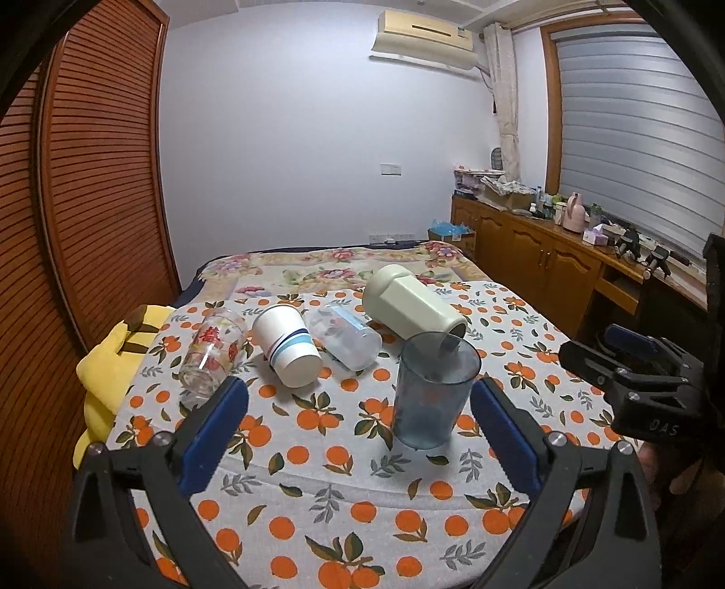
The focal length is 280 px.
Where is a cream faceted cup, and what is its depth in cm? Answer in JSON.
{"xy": [410, 306], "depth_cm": 34.8}
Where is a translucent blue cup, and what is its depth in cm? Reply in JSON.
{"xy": [431, 392], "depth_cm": 19.5}
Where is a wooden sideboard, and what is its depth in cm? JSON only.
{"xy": [544, 258], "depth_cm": 138.8}
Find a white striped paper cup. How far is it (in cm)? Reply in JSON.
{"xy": [288, 345], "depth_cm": 29.2}
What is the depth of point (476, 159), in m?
2.21
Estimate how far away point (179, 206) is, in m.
1.85
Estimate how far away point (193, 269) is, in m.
2.13
